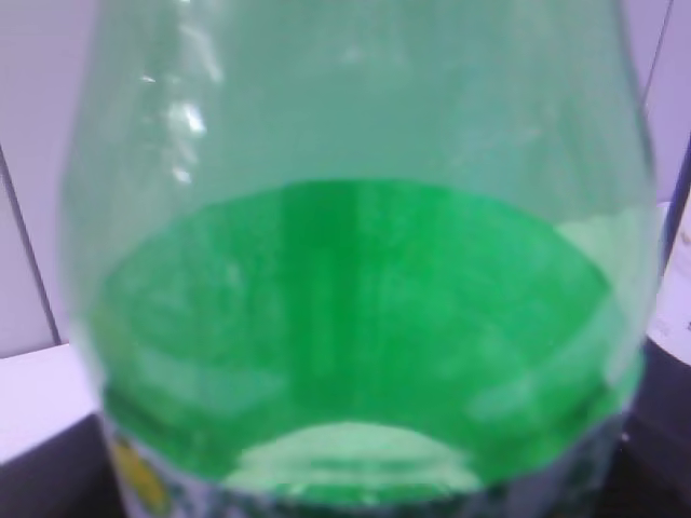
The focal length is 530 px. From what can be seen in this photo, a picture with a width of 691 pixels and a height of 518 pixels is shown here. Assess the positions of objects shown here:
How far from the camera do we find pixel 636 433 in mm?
82

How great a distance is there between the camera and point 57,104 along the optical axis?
23.0 cm

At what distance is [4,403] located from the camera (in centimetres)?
21.6

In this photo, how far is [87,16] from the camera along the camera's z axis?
8.69 inches

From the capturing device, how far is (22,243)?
9.70 inches

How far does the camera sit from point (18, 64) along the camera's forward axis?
0.718 feet

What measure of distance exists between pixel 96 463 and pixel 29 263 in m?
0.21

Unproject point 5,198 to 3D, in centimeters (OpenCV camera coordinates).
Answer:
(-15.3, -2.0, 23.8)

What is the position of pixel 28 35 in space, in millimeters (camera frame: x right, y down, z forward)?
(-130, -84, 216)

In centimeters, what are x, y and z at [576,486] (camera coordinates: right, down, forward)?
(3.8, 4.1, 9.1)

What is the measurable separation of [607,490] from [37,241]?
253mm

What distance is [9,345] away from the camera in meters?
0.26

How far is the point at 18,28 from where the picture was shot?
21.3 centimetres

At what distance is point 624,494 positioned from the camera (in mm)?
75

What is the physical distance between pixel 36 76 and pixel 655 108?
0.40m
